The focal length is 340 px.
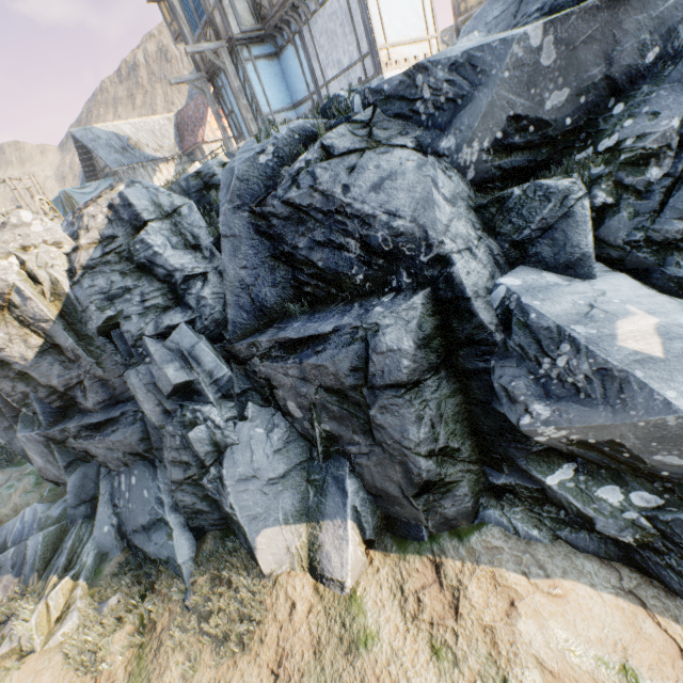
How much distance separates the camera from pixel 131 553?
8.60 meters

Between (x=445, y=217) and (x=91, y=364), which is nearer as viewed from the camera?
(x=445, y=217)

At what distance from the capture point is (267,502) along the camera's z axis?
7.16m

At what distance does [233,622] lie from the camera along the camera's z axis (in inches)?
256

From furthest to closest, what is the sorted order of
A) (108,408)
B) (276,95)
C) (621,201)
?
(276,95), (108,408), (621,201)

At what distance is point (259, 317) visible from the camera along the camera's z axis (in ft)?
24.5

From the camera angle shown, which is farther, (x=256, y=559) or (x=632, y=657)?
(x=256, y=559)

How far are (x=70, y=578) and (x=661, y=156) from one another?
14677mm

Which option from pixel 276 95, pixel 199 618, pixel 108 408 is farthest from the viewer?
pixel 276 95

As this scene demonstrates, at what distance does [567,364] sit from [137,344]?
8005 millimetres

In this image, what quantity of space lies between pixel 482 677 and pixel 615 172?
27.3 feet

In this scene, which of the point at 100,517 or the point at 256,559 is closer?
the point at 256,559

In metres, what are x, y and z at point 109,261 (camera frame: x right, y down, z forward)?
(-5.15, -1.76, 7.57)

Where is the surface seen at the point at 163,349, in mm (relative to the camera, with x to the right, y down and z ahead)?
(-3801, 171, 7305)

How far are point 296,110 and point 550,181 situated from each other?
11.8 metres

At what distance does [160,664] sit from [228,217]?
883 cm

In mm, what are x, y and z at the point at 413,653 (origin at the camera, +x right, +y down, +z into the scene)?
(1159, 5020, 5492)

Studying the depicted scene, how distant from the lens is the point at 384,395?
5.87 meters

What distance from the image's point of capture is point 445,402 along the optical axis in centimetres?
614

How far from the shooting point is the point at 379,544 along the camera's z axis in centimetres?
690

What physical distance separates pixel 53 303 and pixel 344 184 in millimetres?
6988

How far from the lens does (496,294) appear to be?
5.68 meters

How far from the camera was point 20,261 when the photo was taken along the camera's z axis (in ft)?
24.4
